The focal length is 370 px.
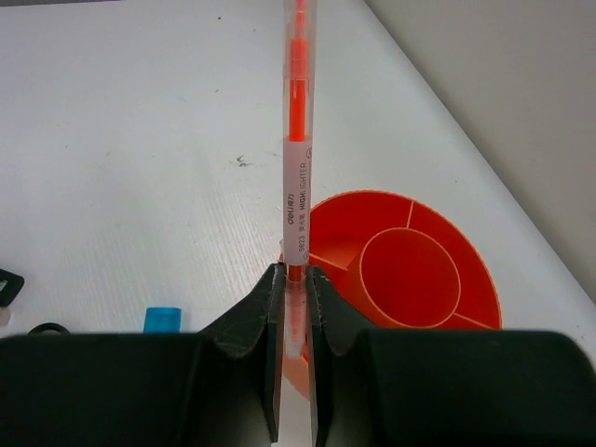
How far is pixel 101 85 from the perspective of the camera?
15.36 inches

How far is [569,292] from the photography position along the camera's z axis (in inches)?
14.66

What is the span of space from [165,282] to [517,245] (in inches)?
14.05

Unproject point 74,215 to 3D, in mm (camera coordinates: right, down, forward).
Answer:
(-189, -6, 313)

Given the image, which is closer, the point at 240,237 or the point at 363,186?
the point at 240,237

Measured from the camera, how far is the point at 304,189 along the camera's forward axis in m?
0.13

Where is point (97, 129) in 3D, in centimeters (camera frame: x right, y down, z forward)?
(-19.6, -9.1, 36.1)

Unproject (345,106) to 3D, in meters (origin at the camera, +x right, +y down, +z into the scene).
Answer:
(0.061, -0.140, 0.445)

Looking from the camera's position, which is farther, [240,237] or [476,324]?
[240,237]

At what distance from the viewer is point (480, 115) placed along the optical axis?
440mm

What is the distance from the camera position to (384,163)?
0.41 m

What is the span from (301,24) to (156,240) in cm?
25.5

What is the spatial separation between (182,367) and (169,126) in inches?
15.03

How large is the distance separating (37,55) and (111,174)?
0.18 meters

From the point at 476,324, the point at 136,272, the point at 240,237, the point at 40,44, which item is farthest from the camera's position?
the point at 40,44

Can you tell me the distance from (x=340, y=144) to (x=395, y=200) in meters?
0.16

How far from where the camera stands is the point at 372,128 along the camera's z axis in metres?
0.43

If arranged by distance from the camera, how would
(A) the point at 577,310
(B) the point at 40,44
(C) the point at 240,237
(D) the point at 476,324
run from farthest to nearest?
(B) the point at 40,44
(A) the point at 577,310
(C) the point at 240,237
(D) the point at 476,324

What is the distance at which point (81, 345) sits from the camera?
3.3 cm

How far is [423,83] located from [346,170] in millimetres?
205

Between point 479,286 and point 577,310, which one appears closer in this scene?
point 479,286

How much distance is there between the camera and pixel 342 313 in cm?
9.3

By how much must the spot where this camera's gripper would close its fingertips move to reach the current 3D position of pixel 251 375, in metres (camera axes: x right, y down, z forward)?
(-0.007, 0.004, -0.090)

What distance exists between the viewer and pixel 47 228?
0.30 metres

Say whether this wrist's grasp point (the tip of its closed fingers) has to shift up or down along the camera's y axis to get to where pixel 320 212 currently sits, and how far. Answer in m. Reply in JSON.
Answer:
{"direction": "up", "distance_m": 0.027}

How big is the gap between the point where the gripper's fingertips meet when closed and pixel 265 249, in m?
0.18

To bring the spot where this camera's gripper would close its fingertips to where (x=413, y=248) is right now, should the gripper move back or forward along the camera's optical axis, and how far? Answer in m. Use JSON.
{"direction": "forward", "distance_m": 0.082}
